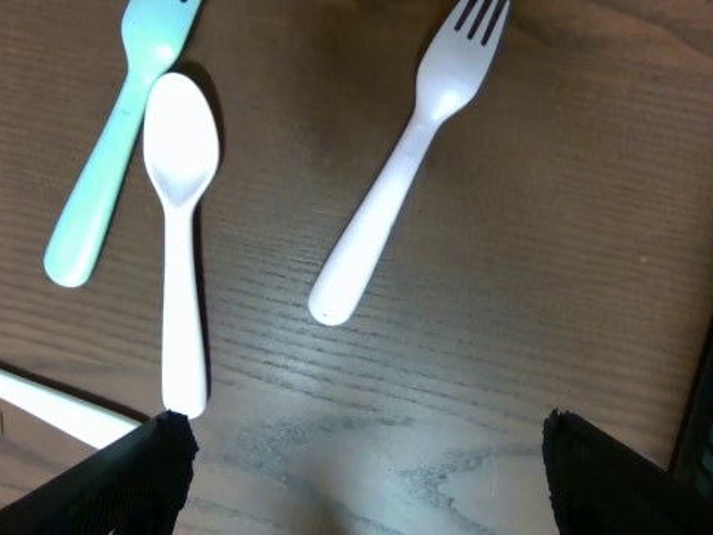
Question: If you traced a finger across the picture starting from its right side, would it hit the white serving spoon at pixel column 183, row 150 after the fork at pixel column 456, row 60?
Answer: Yes

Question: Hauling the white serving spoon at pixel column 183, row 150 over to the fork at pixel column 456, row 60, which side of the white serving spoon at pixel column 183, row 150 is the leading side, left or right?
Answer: Right

